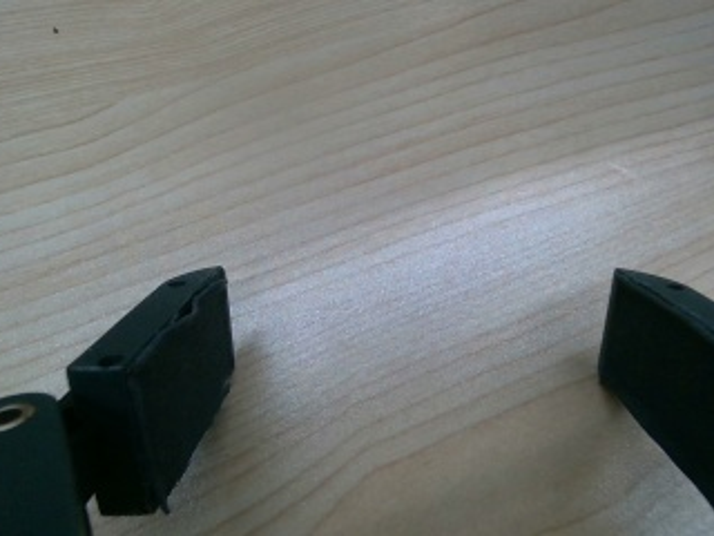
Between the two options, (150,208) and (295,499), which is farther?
(150,208)

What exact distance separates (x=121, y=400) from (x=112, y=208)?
78mm

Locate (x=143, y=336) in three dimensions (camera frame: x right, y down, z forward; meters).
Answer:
(-0.029, 0.009, 0.067)

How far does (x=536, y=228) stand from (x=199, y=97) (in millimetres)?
102

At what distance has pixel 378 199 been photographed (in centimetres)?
12.4

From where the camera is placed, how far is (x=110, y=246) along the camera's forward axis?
0.119m

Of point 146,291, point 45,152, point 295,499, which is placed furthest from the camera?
point 45,152

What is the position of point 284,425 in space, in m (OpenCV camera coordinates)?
(-0.015, 0.032, 0.098)

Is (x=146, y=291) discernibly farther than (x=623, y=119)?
No

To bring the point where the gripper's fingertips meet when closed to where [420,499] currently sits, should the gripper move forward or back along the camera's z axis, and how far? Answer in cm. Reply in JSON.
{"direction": "back", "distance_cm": 2.2}

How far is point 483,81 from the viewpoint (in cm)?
14.4

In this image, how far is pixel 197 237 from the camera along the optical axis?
0.120 m

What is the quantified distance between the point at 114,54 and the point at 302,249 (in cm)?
9.5

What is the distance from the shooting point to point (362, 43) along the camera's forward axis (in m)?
0.153

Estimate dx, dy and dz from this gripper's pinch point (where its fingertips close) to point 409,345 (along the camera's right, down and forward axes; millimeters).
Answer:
(-1, 9, -7)

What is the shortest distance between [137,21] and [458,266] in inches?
5.28

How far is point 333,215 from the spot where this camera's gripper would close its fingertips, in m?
0.029

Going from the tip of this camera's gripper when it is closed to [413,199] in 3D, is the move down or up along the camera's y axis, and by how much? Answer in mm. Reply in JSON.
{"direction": "up", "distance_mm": 25}

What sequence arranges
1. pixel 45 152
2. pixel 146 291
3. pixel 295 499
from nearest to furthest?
pixel 295 499
pixel 146 291
pixel 45 152

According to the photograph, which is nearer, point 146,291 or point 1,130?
point 146,291

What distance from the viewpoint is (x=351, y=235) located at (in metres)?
0.119

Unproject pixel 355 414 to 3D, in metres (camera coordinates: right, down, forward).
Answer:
(0.000, 0.030, 0.099)

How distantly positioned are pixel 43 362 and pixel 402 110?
0.359 ft

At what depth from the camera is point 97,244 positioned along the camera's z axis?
0.393 feet

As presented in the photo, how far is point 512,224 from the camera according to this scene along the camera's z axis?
0.393ft

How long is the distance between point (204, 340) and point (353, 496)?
1.65 inches

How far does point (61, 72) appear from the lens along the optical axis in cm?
14.9
